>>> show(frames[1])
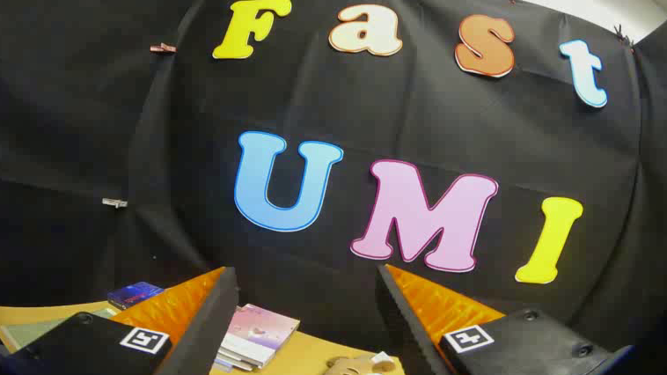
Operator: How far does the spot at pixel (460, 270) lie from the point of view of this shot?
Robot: 70.1cm
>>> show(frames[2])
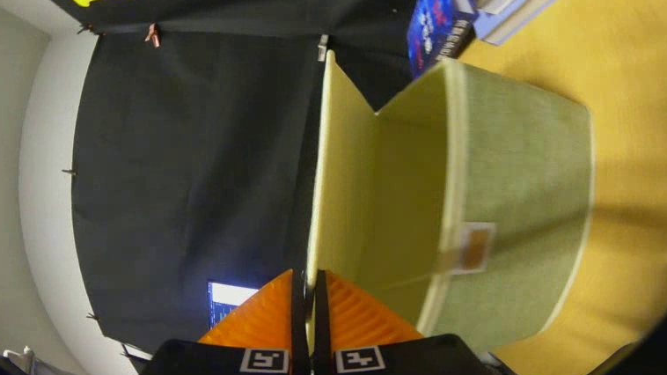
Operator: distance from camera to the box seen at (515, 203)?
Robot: 17.9cm
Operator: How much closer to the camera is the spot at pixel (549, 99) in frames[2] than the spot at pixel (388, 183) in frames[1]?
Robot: 57.2cm
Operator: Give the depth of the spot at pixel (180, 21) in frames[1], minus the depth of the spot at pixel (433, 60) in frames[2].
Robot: 52.8cm
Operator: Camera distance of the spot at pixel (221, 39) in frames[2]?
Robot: 87.2cm
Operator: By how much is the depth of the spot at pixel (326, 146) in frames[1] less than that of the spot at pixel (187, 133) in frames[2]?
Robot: 14.0cm
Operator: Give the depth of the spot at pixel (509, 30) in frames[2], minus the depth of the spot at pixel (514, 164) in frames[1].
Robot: -40.2cm
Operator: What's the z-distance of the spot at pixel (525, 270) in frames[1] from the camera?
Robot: 65.3cm
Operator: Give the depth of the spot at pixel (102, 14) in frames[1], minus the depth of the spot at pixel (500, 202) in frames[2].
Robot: 42.5cm
